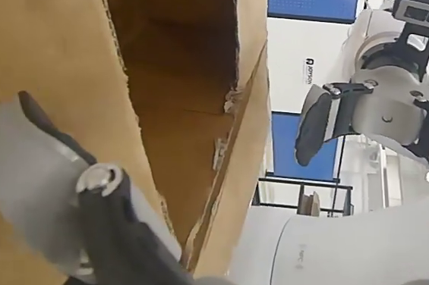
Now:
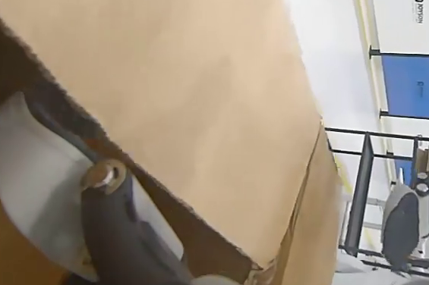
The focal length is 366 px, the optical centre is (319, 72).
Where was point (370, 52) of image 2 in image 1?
hidden
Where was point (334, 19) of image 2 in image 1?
hidden
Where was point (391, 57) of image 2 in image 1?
[281, 115]
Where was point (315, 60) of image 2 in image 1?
hidden
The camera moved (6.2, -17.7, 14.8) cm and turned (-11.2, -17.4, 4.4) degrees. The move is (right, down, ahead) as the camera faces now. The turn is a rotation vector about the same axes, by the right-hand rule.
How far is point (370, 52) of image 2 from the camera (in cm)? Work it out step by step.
Match in image 1: hidden, so can't triangulate
Estimated depth ≈ 416.7 cm
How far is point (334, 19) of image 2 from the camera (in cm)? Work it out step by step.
Match in image 1: hidden, so can't triangulate
Estimated depth ≈ 310.5 cm
